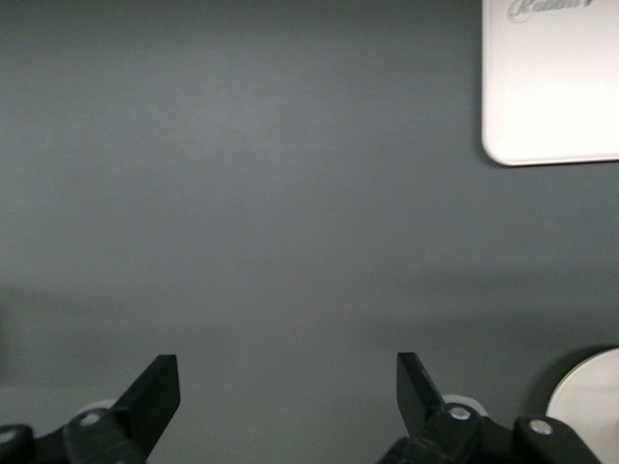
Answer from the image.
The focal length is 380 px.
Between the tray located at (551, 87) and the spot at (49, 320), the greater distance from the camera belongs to the spot at (49, 320).
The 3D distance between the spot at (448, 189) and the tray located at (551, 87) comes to 159 millimetres.
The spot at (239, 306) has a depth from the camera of 507 millimetres.
